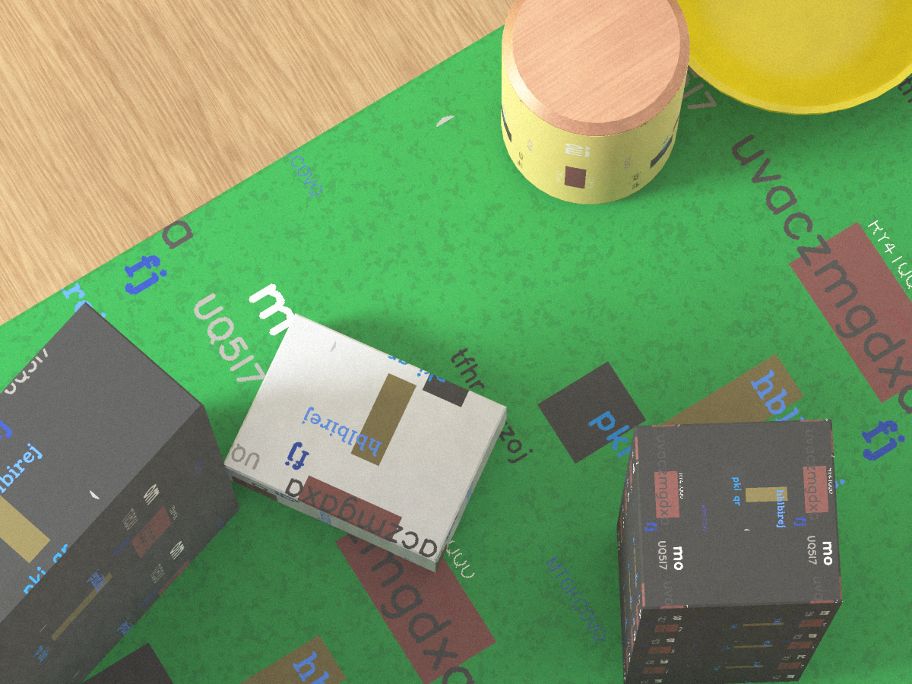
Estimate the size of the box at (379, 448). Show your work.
True size ~ 9.7 cm
Opposite edges: (256, 393), (473, 490)
Apparent size = sqrt((473 - 256)**2 + (490 - 393)**2) = 238 px
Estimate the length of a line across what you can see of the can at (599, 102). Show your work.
True size ~ 7.4 cm
Opposite edges: (501, 102), (681, 102)
Apparent size = 681 - 501 = 180 px
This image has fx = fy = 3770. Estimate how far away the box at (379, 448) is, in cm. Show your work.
Depth = focal length * true size / apparent size = 3770 * 9.7 / 238 = 153.7 cm
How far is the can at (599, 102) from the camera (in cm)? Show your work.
Depth = focal length * true size / apparent size = 3770 * 7.4 / 180 = 155.0 cm
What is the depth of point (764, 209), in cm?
157.9
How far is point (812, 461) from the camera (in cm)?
135.2
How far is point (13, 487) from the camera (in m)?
1.35
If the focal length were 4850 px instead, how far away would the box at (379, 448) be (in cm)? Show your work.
Depth = focal length * true size / apparent size = 4850 * 9.7 / 238 = 197.7 cm
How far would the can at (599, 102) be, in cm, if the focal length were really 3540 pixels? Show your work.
Depth = focal length * true size / apparent size = 3540 * 7.4 / 180 = 145.5 cm
